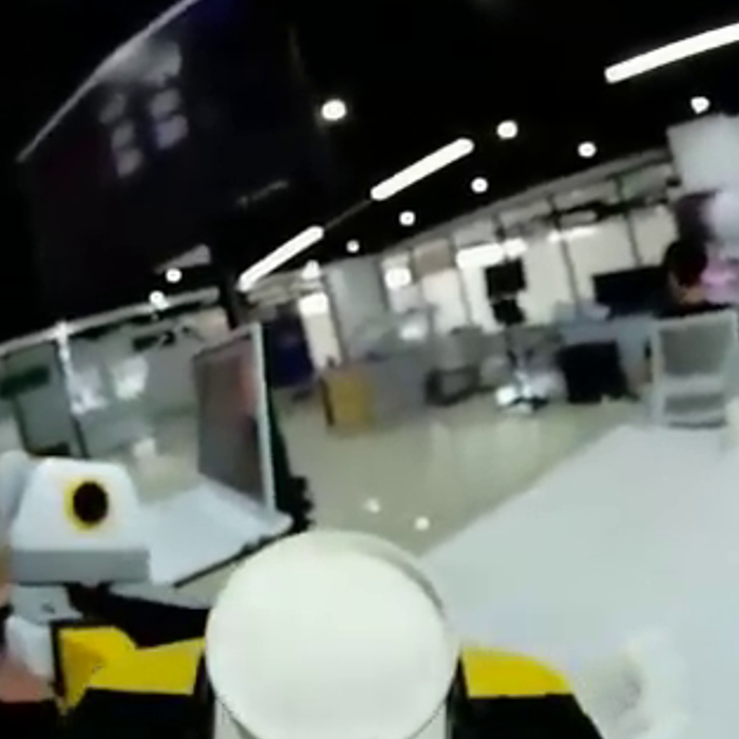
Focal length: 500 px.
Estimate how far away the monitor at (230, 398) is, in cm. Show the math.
True span ≈ 22.0 cm
Edges: (227, 337), (236, 493)
Span in pixels = √((236 - 227)² + (493 - 337)²) = 156 px
Distance = focal length · true span / span in pixels = 500 · 22.0 / 156 = 70.5 cm
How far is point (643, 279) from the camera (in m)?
3.896
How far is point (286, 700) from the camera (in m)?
0.087
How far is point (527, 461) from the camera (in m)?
3.390
